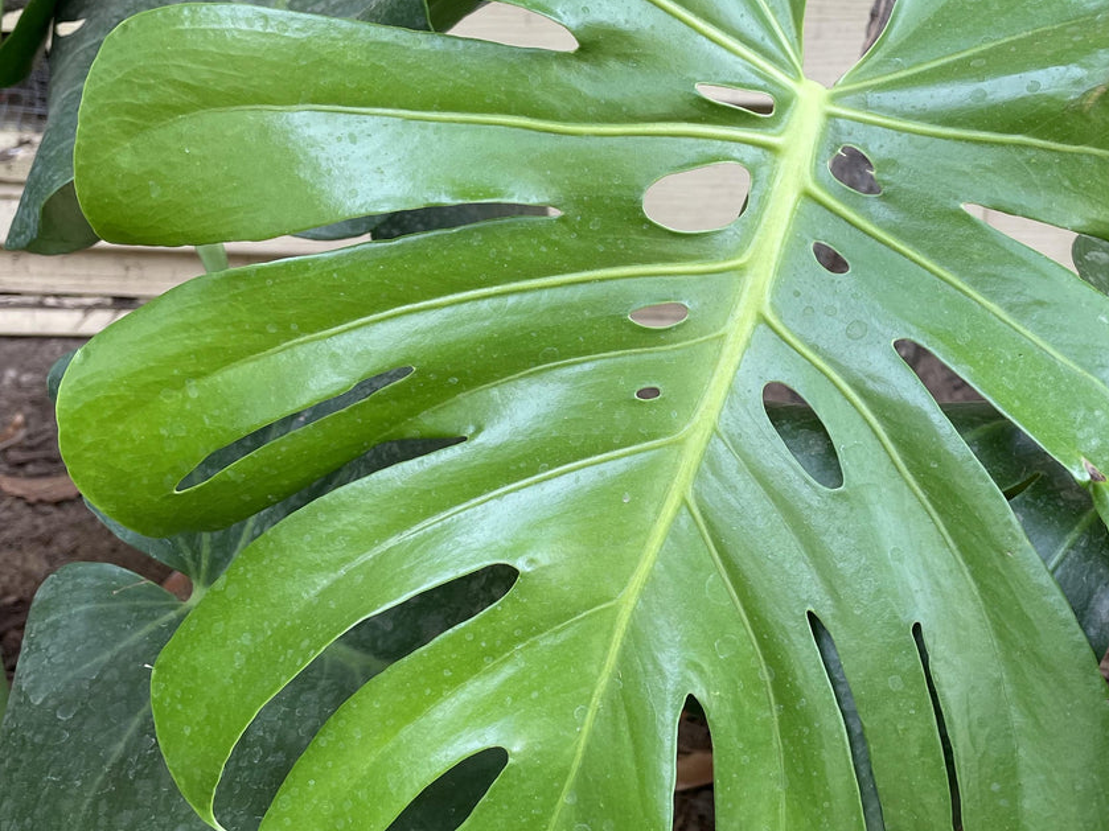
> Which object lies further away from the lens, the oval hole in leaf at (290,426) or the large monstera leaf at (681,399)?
The oval hole in leaf, it's more distant.
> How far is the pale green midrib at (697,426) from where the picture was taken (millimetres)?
I'd estimate 666 mm.
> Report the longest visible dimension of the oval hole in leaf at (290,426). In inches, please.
Maybe 4.6 in.
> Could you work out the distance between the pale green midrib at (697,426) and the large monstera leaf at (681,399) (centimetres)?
Looks like 1.1 cm.
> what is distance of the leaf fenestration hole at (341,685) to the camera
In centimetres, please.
Maybe 74.3 cm.
